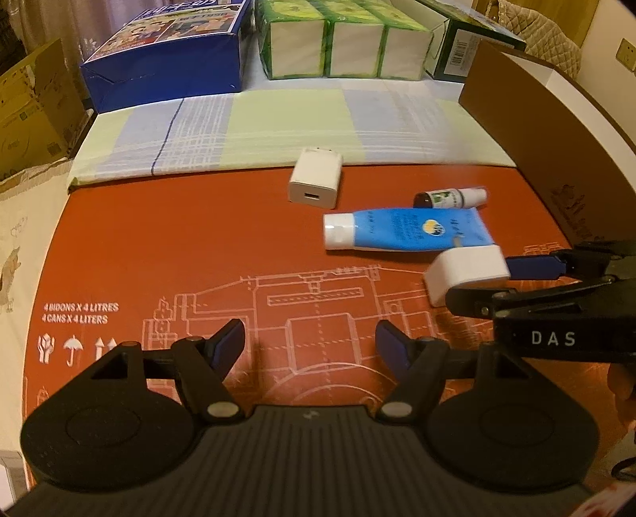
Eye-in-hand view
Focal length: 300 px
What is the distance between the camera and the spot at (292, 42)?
320 millimetres
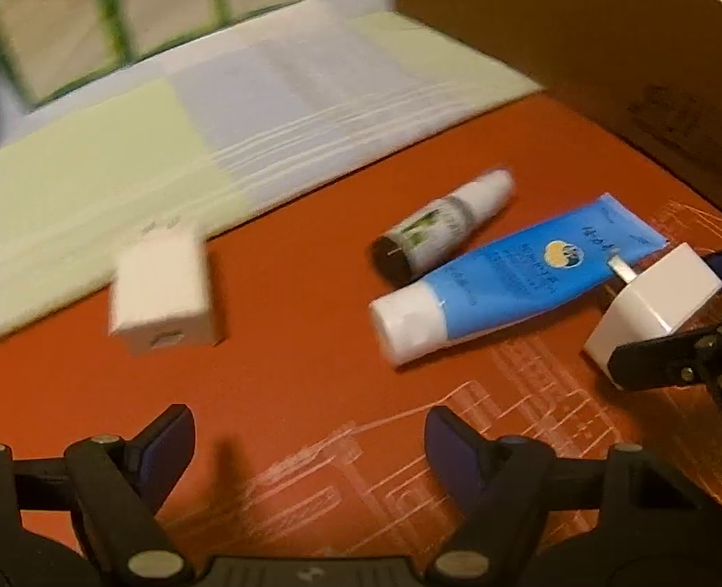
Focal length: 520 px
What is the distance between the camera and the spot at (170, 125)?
289 millimetres
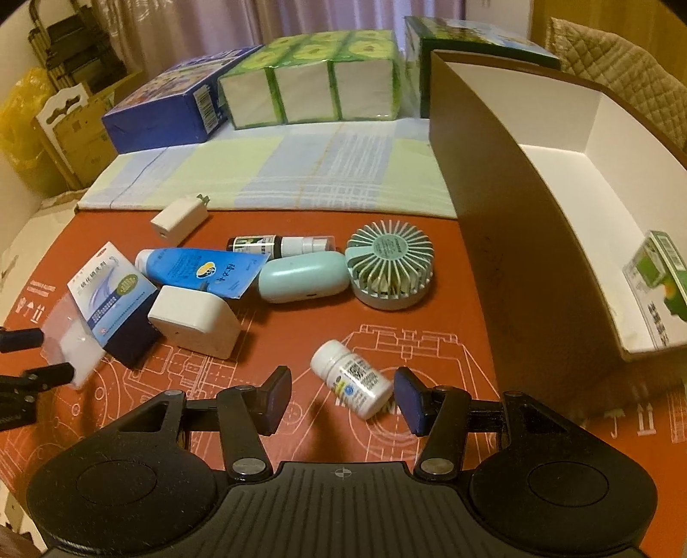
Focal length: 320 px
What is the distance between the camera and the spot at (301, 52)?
369 millimetres
